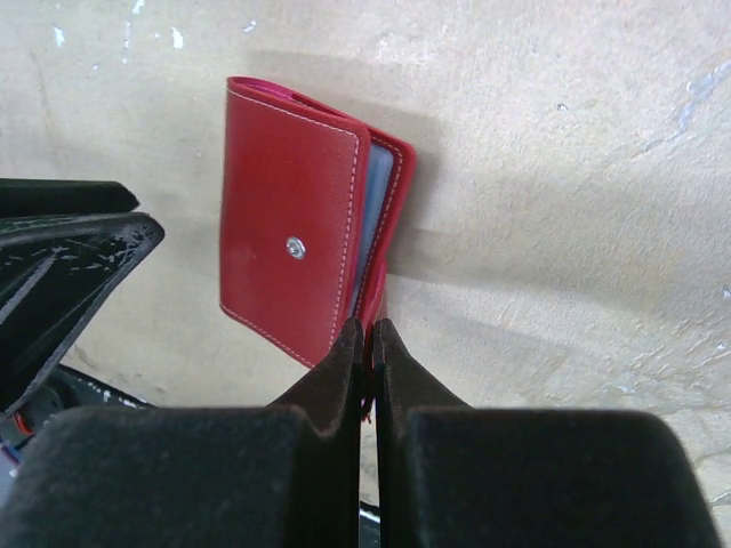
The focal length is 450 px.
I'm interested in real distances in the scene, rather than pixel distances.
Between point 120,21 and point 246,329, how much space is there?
0.151 metres

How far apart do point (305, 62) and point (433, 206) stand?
0.071 m

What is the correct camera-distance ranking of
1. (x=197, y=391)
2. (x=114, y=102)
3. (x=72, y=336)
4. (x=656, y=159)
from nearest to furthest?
(x=656, y=159)
(x=72, y=336)
(x=114, y=102)
(x=197, y=391)

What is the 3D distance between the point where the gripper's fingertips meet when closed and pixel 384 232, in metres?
0.034

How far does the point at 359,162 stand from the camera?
0.447ft

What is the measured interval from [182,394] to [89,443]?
0.933 feet

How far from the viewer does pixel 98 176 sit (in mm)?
235

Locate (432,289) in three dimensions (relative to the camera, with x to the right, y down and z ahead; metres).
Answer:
(0.024, 0.004, 0.184)

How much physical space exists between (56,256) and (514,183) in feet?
0.507

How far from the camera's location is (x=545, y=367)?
7.04 inches

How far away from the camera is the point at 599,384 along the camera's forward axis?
173mm

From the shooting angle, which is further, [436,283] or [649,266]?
[436,283]

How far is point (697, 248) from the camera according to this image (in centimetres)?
14.0

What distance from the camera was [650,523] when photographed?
2.9cm

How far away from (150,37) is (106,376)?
237mm

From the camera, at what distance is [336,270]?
6.31 inches

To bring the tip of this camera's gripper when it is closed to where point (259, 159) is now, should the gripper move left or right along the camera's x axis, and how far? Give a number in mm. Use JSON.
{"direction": "left", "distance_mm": 40}

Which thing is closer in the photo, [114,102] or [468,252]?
[468,252]

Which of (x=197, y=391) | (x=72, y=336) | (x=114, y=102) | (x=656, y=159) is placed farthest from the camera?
(x=197, y=391)

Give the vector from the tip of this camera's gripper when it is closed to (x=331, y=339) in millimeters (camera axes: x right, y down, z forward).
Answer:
(-15, 7, 26)

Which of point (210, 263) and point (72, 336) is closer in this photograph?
point (72, 336)

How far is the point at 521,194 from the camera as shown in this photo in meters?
0.155

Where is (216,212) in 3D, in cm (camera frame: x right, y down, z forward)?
(-7.5, -3.2, 21.3)

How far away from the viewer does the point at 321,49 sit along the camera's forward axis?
6.34 inches

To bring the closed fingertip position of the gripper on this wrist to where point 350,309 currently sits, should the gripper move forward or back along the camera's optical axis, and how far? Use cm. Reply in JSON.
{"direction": "forward", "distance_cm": 1.9}

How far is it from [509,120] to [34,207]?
0.167 meters

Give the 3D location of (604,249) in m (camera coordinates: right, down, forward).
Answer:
(0.079, -0.010, 0.152)
